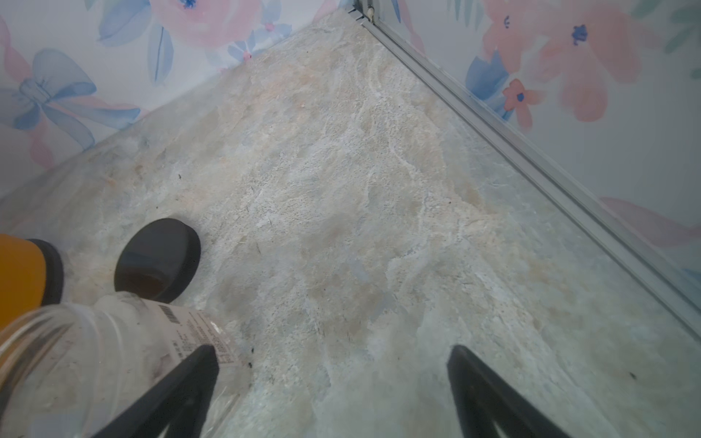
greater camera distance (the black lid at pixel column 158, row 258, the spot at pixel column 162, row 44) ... the spot at pixel column 162, row 44
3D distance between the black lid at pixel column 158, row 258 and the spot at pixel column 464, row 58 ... 401 millimetres
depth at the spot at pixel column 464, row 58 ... 278 millimetres
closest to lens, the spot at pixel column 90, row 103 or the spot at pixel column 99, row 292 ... the spot at pixel column 99, row 292
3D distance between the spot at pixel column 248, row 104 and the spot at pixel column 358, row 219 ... 256 millimetres
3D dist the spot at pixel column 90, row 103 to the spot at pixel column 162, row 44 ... 141 millimetres
